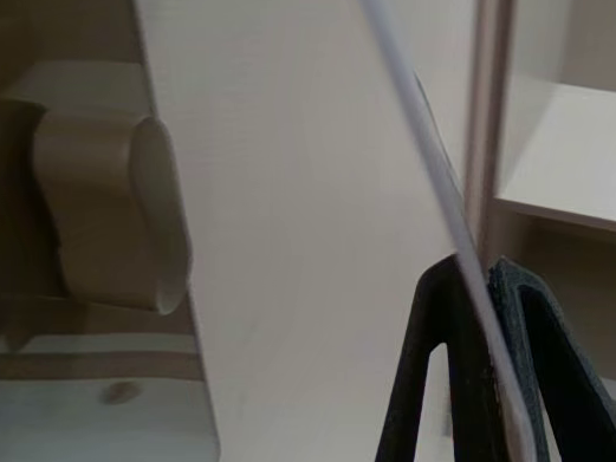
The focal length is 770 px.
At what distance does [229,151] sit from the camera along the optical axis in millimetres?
357

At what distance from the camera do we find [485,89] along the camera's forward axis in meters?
0.974

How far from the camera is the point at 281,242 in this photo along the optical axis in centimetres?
43.1

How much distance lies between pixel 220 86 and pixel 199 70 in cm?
1.8

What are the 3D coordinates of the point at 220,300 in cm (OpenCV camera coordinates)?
(-4.0, 3.3, 36.8)

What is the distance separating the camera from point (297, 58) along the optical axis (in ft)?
1.370

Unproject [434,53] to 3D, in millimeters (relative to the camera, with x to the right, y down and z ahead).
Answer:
(123, -169, 745)

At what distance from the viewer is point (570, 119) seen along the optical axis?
51.10 inches

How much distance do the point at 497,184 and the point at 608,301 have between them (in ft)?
1.645

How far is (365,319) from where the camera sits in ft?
1.990

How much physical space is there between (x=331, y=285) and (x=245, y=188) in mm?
158

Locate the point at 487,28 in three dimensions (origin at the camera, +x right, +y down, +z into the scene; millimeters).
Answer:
(219, -244, 936)

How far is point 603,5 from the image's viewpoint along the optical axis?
1364 millimetres

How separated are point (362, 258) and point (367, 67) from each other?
0.449 feet

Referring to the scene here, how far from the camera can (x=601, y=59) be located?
1.409m

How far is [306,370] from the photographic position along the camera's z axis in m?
0.499
